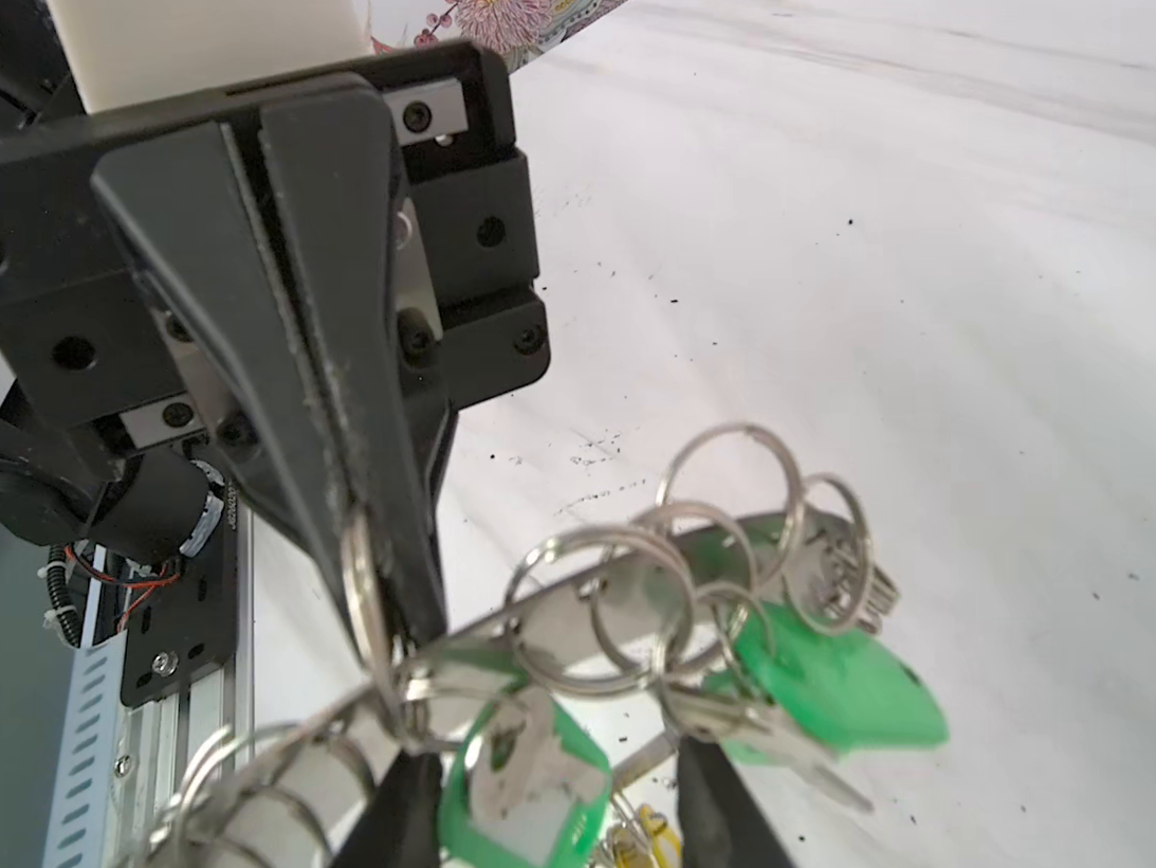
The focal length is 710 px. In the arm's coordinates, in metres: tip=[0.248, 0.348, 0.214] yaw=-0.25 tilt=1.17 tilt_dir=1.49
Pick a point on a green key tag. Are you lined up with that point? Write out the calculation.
Green key tag: pixel (532, 773)
Going straight down, the gripper lands at: (543, 776)
Offset right in the picture ≈ 0.001 m
Offset up in the picture ≈ -0.002 m
Picture right, in the arm's axes = (cos(yaw), sin(yaw)) = (cos(-0.25), sin(-0.25)) = (0.969, -0.247)
Picture up, in the arm's axes = (-sin(yaw), cos(yaw)) = (0.247, 0.969)
Move = offset right · picture right + offset up · picture up = 0.001 · (0.969, -0.247) + (-0.002) · (0.247, 0.969) = (0.000, -0.002) m
Goal = tip + move = (0.248, 0.348) + (0.000, -0.002) = (0.248, 0.346) m
Length of the move = √(0.000² + (-0.002)²) = 0.002 m
Lined up (within 0.02 m)? 0.002 < 0.02, so yes
